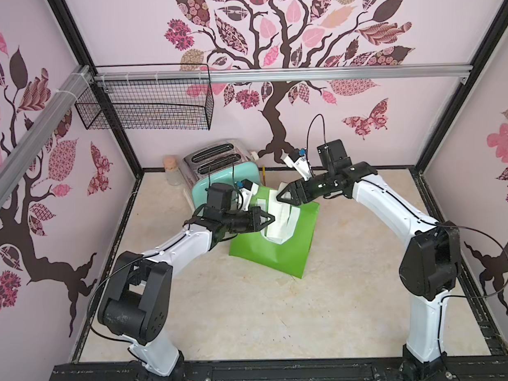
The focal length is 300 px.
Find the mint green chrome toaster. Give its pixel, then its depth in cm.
(229, 161), 100.4 cm
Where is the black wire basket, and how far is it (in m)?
(103, 104), 0.978 m
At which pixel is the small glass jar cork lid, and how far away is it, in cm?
(171, 162), 110.5 cm
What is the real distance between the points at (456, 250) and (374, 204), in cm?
16.7
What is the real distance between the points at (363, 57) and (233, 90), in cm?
43.0
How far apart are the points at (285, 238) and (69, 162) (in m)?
0.659
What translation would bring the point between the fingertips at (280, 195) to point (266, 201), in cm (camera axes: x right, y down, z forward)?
-4.3, 1.9, 0.0
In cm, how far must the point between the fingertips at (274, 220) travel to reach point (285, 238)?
6.3
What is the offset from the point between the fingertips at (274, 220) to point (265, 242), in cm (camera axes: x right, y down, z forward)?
-2.7, 6.4, 0.1
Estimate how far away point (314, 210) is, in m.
0.833
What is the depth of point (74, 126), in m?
0.849
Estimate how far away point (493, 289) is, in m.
0.901
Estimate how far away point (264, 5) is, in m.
0.812
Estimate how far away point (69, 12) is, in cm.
80.2
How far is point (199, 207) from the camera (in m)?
0.738
